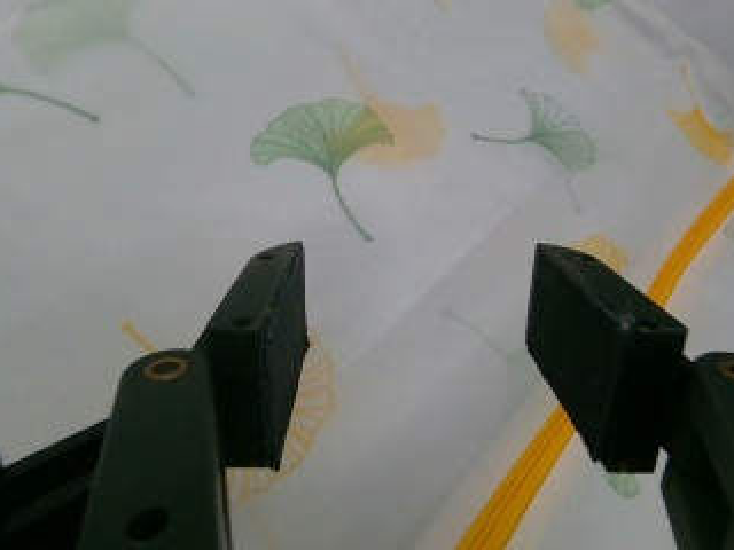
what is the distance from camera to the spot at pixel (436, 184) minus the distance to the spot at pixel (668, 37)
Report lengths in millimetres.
around -94 mm
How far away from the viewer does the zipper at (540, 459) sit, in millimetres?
around 165 mm
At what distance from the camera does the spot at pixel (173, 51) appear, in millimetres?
around 186 mm
